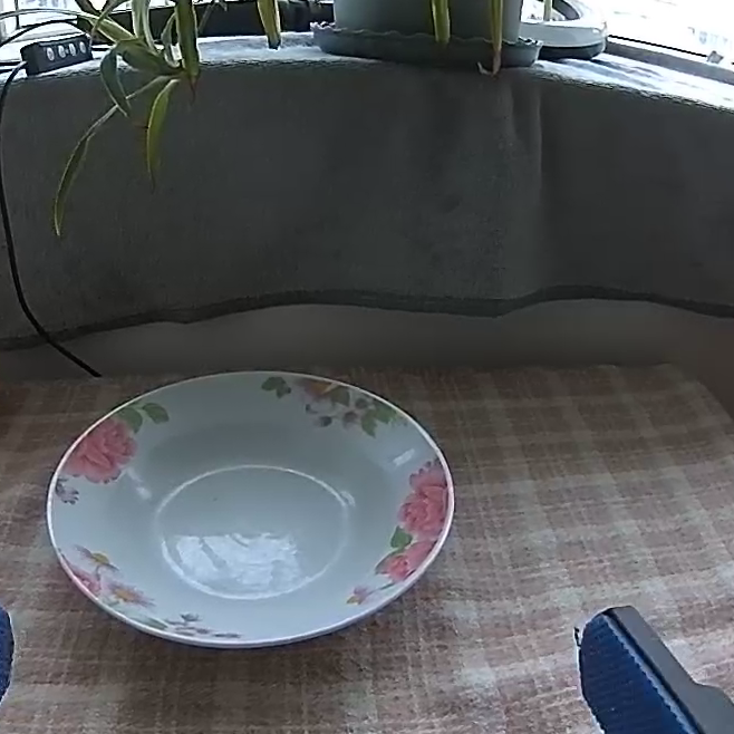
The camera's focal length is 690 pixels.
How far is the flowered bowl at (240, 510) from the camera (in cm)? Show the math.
True size: about 17.5 cm
Opposite edges: (48, 510), (451, 510)
Size in pixels = 451 - 48 = 403 px
Distance = focal length * true size / size in pixels = 690 * 17.5 / 403 = 30.0 cm
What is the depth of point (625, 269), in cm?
42.2
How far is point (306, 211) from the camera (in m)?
0.406
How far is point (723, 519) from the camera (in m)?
0.315
